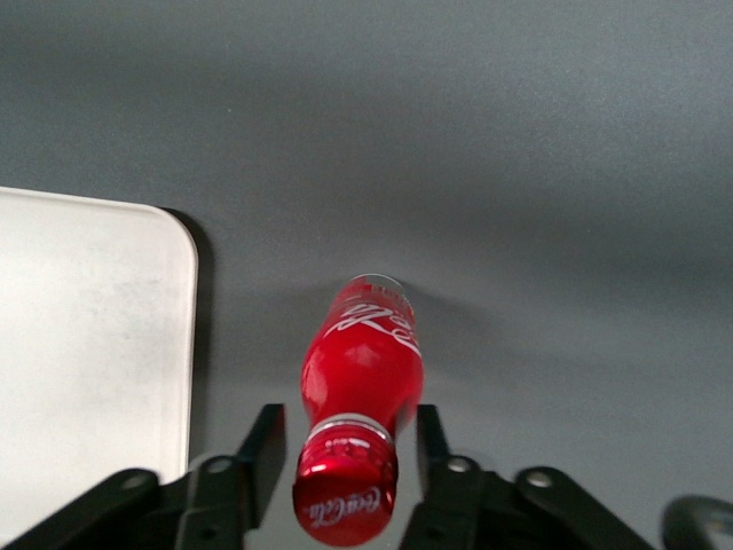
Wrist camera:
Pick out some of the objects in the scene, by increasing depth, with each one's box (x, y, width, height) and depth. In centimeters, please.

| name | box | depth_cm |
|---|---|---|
| red Coca-Cola bottle | [293, 275, 130, 272] | 14.6 |
| white tray | [0, 187, 197, 357] | 28.9 |

